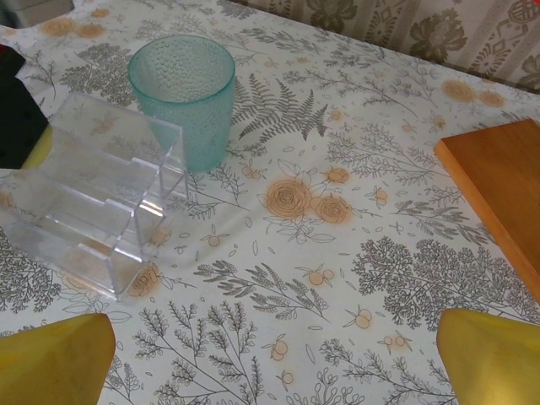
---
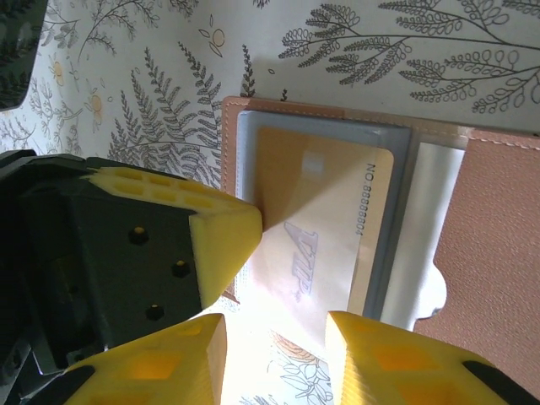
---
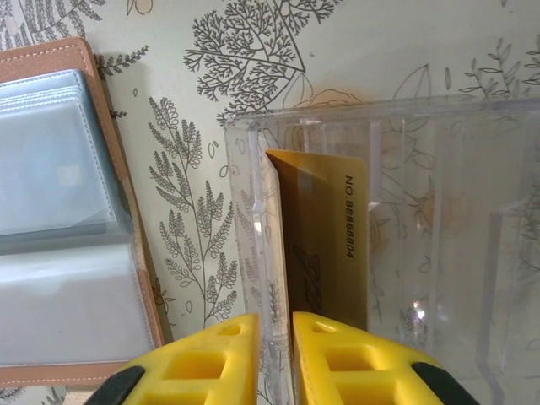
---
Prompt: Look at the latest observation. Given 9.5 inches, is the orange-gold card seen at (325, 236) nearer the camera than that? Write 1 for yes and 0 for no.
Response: 1

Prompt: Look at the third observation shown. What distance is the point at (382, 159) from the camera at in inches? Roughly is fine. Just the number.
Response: 5

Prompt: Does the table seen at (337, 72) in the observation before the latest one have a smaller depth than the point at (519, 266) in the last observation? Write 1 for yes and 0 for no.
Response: 1

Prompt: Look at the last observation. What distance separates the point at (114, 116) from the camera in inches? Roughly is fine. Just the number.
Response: 6

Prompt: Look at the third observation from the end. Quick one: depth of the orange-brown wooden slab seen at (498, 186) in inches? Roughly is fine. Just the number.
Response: 12

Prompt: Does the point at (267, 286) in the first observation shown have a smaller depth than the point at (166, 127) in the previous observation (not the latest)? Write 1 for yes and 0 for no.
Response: 0

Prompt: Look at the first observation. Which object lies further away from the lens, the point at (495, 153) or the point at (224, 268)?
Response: point at (495, 153)

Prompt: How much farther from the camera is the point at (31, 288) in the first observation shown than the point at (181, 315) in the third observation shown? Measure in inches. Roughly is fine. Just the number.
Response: 3

